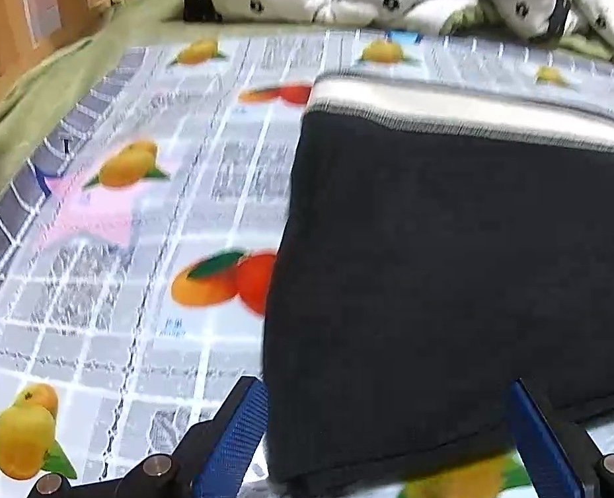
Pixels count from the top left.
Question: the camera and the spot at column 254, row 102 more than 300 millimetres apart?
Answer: yes

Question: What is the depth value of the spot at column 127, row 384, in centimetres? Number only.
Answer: 20.5

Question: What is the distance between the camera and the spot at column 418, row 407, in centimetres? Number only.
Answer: 15.7

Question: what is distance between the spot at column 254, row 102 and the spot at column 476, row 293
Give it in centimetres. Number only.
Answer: 31.0

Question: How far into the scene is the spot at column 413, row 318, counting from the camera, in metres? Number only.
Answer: 0.184

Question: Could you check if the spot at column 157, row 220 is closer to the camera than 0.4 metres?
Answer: yes

